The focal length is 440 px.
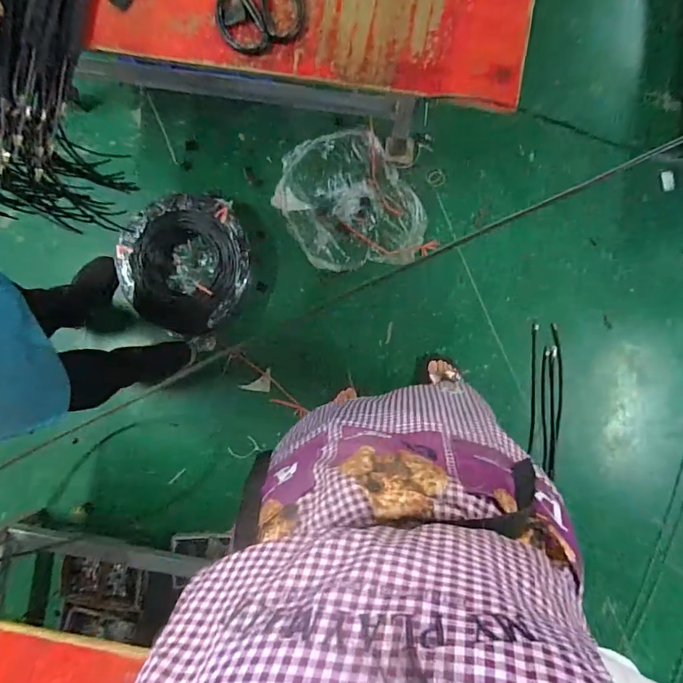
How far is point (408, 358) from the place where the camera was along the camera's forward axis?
133.0 centimetres

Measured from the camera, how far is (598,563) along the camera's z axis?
1.318m

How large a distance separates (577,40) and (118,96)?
137.7 cm

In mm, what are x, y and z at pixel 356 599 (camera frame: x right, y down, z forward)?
(9, 154, 264)

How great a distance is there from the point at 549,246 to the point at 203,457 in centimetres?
120.4

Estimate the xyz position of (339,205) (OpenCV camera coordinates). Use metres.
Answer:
(-0.005, -0.404, 1.322)

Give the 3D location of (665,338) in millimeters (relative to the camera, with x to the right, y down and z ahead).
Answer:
(919, -7, 1262)

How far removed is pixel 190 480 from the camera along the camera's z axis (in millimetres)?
1357

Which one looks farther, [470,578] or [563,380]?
[563,380]

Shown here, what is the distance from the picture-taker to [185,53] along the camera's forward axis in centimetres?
58.7

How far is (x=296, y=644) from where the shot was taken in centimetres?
24.3

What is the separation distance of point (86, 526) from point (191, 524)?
1.038ft

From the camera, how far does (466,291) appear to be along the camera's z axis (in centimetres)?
130.9

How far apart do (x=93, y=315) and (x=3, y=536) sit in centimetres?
68.0

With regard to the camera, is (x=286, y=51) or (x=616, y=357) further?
(x=616, y=357)

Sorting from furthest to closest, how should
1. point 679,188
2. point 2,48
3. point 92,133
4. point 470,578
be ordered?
point 92,133
point 679,188
point 2,48
point 470,578

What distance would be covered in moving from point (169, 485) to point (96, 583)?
0.361m

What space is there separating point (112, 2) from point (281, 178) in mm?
763

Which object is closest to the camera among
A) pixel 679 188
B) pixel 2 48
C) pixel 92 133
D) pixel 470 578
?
pixel 470 578

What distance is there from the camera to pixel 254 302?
4.401 ft

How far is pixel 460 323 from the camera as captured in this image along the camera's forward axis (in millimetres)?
1323

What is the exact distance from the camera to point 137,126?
1.367 metres
